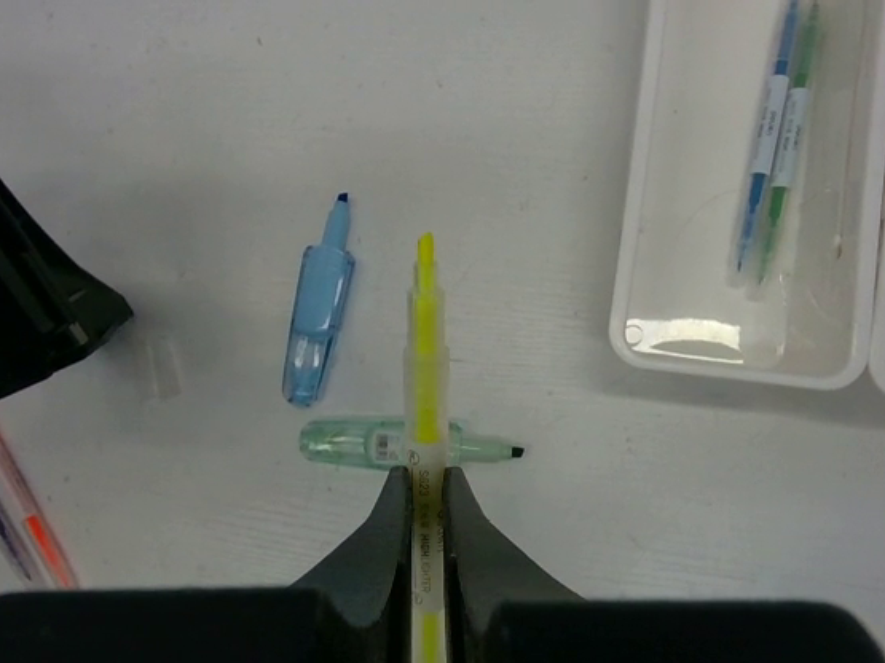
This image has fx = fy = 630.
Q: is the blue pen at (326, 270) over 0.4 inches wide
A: yes
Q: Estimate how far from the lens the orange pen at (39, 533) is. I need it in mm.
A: 348 millimeters
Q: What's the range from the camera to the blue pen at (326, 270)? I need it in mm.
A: 323 millimeters
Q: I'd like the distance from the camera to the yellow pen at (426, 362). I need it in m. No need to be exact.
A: 0.13 meters
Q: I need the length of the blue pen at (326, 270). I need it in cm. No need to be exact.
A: 11 centimeters
